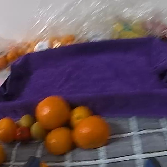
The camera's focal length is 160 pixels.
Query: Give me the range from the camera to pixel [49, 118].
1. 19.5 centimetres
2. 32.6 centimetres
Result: 1.
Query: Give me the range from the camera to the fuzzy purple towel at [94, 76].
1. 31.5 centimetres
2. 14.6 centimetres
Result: 1.
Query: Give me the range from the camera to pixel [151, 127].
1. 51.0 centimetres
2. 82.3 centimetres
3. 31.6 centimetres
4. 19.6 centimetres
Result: 4.
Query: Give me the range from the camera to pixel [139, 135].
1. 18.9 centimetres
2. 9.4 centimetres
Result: 1.
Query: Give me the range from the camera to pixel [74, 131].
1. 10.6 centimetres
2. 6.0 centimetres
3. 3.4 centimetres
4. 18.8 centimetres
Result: 4.
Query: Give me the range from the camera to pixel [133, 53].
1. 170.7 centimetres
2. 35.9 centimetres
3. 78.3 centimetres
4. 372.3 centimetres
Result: 2.
